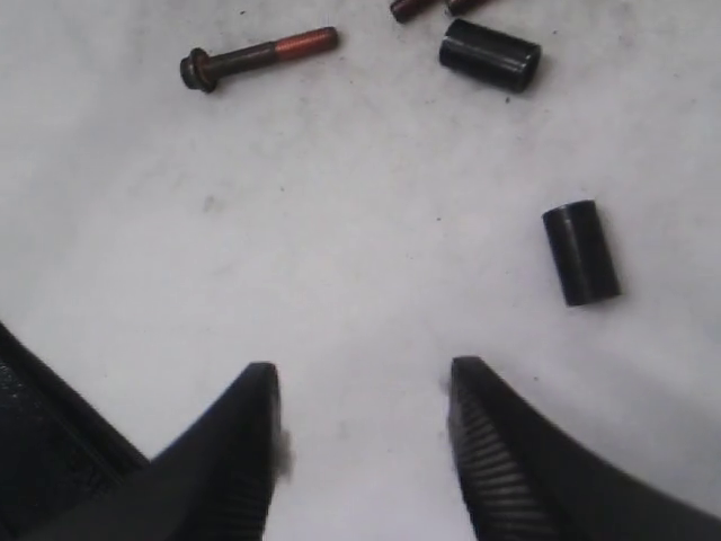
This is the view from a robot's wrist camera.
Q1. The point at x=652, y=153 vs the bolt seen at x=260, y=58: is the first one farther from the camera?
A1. No

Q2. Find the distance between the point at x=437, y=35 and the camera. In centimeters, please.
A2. 22.7 cm

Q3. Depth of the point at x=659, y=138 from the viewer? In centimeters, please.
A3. 19.5 cm

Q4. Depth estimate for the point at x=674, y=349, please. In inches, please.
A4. 7.5 in

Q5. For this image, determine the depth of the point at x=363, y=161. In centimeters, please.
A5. 23.5 cm

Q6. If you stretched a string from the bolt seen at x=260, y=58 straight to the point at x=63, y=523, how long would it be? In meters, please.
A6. 0.219 m

